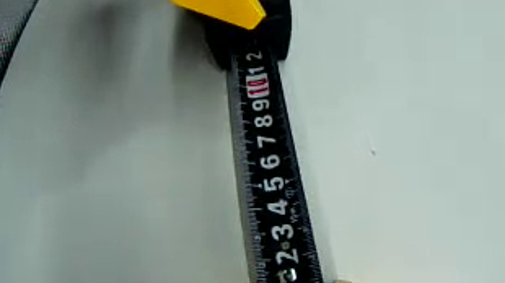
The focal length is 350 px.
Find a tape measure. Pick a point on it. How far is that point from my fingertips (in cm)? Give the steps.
Where the fingertips would meet: at (296, 281), depth ~ 12.5 cm
Tape measure: at (276, 218), depth ~ 12.6 cm
Forward = object depth - fingertip depth = 12.6 - 12.5 = 0.1 cm
Right of the fingertips ~ -0.8 cm
Down from the fingertips ~ -2.6 cm
Distance = sqrt(forward**2 + right**2 + down**2) = sqrt(0.1**2 + (-0.8)**2 + (-2.6)**2) = 2.7 cm
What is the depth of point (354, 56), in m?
0.186
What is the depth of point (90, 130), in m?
0.168
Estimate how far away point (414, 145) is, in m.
0.156
